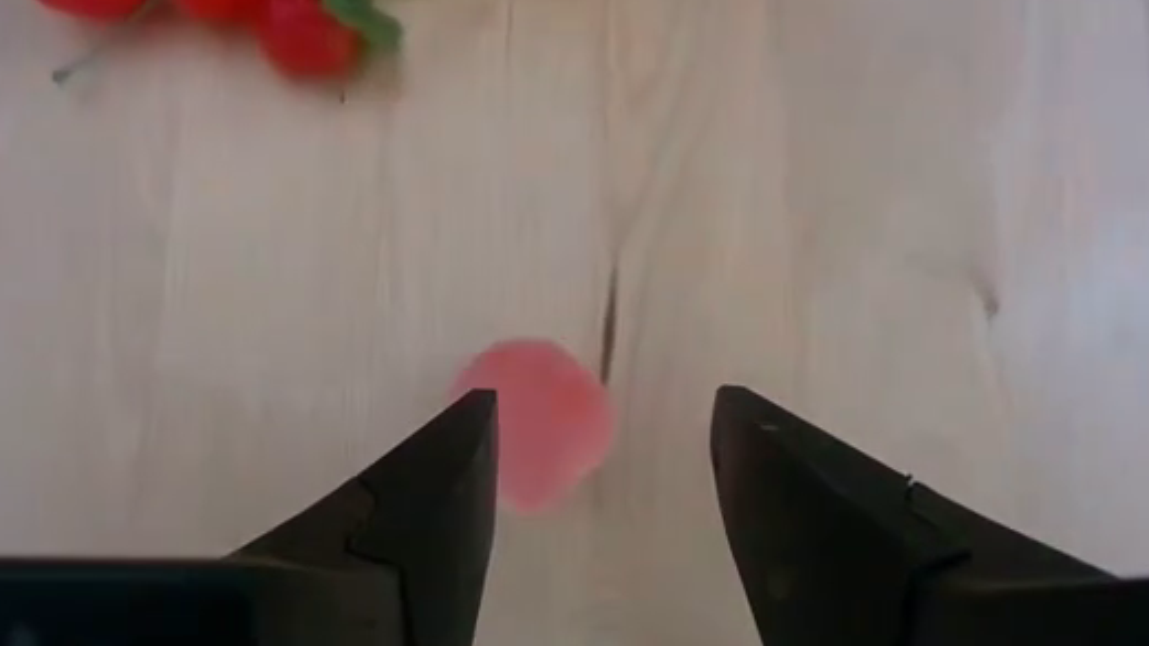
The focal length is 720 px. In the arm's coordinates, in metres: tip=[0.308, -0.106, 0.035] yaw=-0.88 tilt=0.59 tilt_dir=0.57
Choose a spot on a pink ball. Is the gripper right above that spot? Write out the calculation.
Pink ball: pixel (552, 400)
Spot straight below the gripper: (560, 435)
Gap right in the picture ≈ -0.001 m
Gap up in the picture ≈ 0.006 m
Picture right, in the arm's axes = (cos(yaw), sin(yaw)) = (cos(-0.88), sin(-0.88)) = (0.637, -0.771)
Picture up, in the arm's axes = (-sin(yaw), cos(yaw)) = (0.771, 0.637)
Move = gap right × picture right + gap up × picture up = -0.001 × (0.637, -0.771) + 0.006 × (0.771, 0.637) = (0.004, 0.005) m
Target = tip + move = (0.308, -0.106) + (0.004, 0.005) = (0.312, -0.101) m
Length of the move = √(0.004² + 0.005²) = 0.006 m
Lined up (within 0.02 m)? 0.006 < 0.02, so yes
